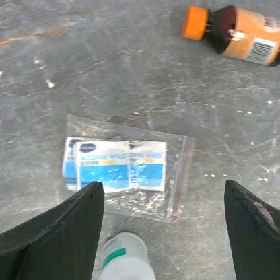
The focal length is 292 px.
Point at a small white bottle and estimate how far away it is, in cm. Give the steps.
Pixel: (126, 275)
Opposite edges: (100, 271), (153, 271)
Size in the image = 153 − 100 = 53 px
Real size ≈ 4.2 cm
Depth = focal length × real size ÷ size in the image = 292 × 4.2 ÷ 53 = 23.1 cm
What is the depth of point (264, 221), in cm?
9.1
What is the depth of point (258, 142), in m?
0.31
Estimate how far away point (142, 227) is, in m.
0.30
